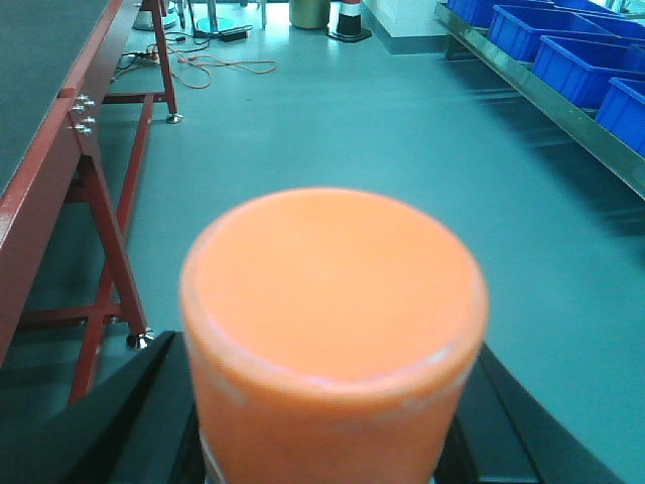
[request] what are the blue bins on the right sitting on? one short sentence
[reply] The blue bins are sitting on a long metal-edged rack or conveyor.
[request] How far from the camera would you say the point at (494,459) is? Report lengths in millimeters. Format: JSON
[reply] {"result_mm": 73}
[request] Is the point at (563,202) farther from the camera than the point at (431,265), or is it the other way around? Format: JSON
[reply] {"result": "point at (563,202)"}
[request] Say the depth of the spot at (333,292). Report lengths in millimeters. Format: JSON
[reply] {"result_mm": 79}
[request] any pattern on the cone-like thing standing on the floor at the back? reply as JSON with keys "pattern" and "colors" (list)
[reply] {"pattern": "bands", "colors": ["red", "white"]}
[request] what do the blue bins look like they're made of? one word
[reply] Plastic
